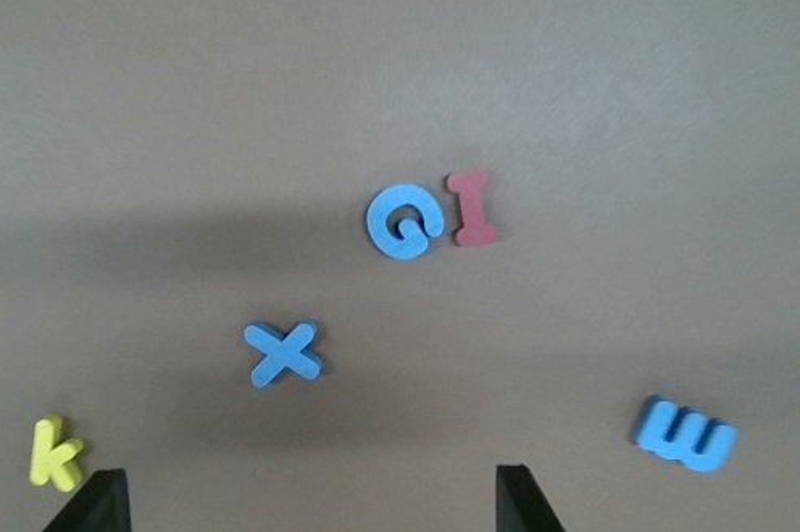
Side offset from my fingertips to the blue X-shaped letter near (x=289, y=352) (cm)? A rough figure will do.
Left 2 centimeters.
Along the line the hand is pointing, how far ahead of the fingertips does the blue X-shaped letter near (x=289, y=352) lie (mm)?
Approximately 121 millimeters.
